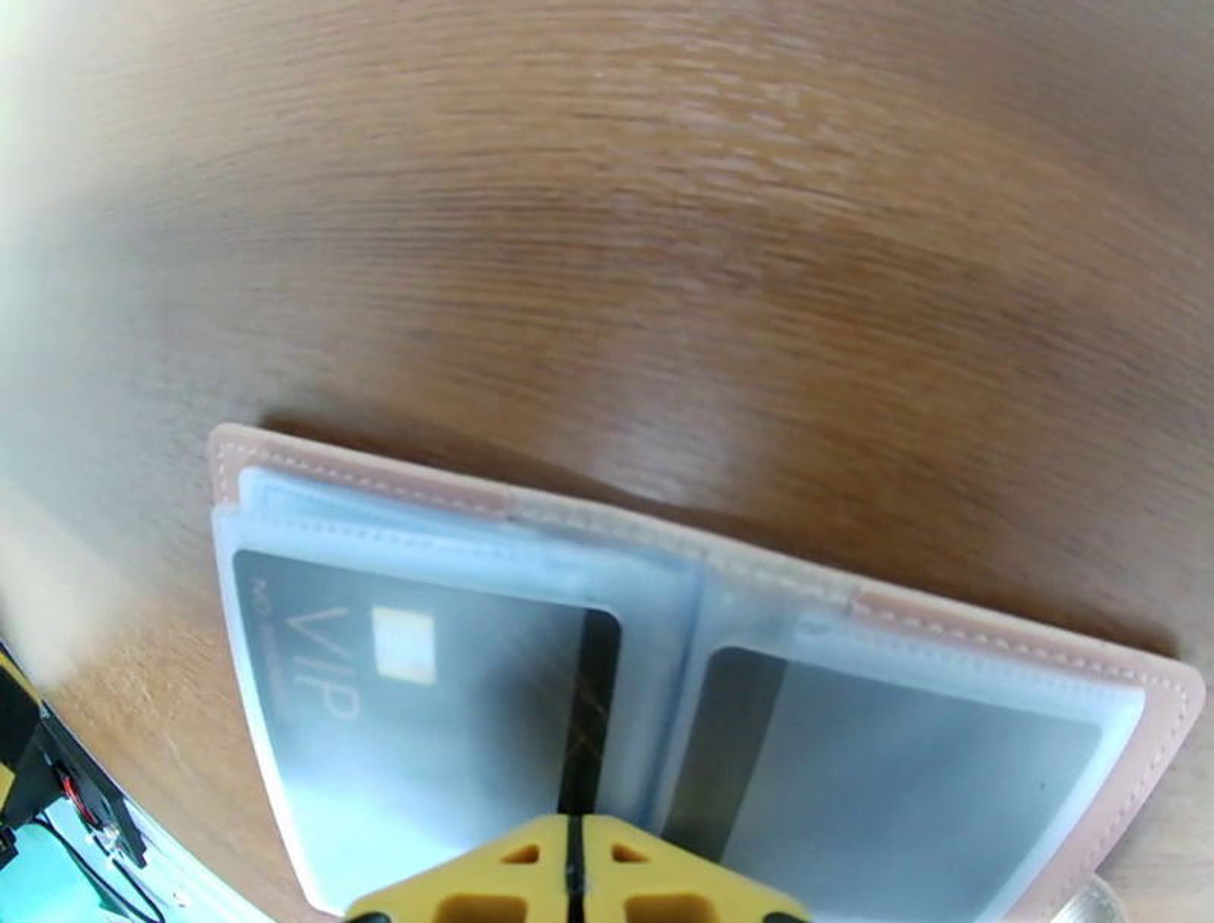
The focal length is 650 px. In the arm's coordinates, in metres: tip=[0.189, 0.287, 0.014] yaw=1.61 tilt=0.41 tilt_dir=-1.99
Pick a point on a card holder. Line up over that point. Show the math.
Card holder: pixel (896, 755)
Going straight down, the gripper lands at: (618, 805)
Offset right in the image ≈ 0.039 m
Offset up in the image ≈ 0.022 m
Image right, in the arm's axes = (cos(yaw), sin(yaw)) = (cos(1.61), sin(1.61)) = (-0.039, 0.999)
Image up, in the arm's axes = (-sin(yaw), cos(yaw)) = (-0.999, -0.039)
Move = offset right × image right + offset up × image up = 0.039 × (-0.039, 0.999) + 0.022 × (-0.999, -0.039) = (-0.023, 0.038) m
Target = tip + move = (0.189, 0.287) + (-0.023, 0.038) = (0.166, 0.325) m
Length of the move = √((-0.023)² + 0.038²) = 0.044 m
Lined up already (within 0.02 m)? 0.044 ≥ 0.02, so no
